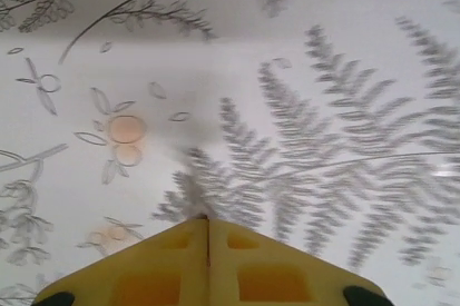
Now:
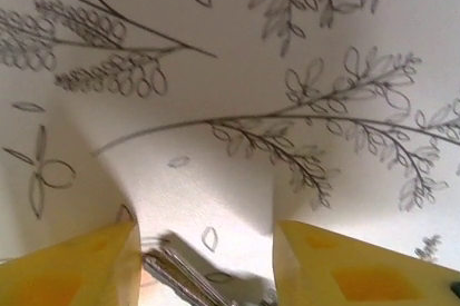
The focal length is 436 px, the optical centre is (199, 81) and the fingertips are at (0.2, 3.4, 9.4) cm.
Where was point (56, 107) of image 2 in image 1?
[27, 44]
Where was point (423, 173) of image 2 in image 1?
out of view
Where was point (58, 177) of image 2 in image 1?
[51, 85]
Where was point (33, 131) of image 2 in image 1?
[25, 63]
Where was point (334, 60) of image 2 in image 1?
out of view
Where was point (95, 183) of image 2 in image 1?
[71, 80]
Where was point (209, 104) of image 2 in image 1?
[100, 5]
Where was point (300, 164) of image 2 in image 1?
[177, 16]
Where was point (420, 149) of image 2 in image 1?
out of view
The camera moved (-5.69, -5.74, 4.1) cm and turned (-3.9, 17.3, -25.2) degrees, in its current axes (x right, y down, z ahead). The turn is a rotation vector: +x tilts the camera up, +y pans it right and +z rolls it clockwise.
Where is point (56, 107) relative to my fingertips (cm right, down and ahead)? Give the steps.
Match in image 1: (27, 44)
Lens distortion: small
Without the rotation = (27, 44) rotated by (3.9, -17.3, 25.2) degrees = (-102, -111)
Parallax in y = -111 - 107 = -218 px
Pixels from centre = -111 - 81 = -192 px
Depth = (focal length * move down - pixels from centre * move ahead) / parallax = (436 * (-5.74) - (-192) * 4.1) / (-218) = (-2502.64 - (-787.2)) / (-218) = -1715.44 / (-218) = 7.9 cm
Right of the camera = (x - centre x) * depth / focal length = (56 - 199) * 7.9 / 436 = -2.6 cm
Down from the camera = (y - centre y) * depth / focal length = (107 - 81) * 7.9 / 436 = 0.5 cm
Offset = (right, down, depth) - fingertips = (-2.6, 0.5, 7.9) - (0.2, 3.4, 9.4) = (-2.8, -2.9, -1.5) cm
Between the fingers? no
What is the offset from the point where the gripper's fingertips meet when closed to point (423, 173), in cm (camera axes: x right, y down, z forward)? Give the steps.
Match in image 1: out of view, so can't triangulate
Estimated depth: about 9.6 cm
Right of the camera = (x - centre x) * depth / focal length = (423 - 199) * 9.6 / 436 = 4.9 cm
Down from the camera = (y - centre y) * depth / focal length = (173 - 81) * 9.6 / 436 = 2.0 cm
Offset = (right, down, depth) - fingertips = (4.9, 2.0, 9.6) - (0.2, 3.4, 9.4) = (4.7, -1.4, 0.2) cm
Between the fingers? maybe
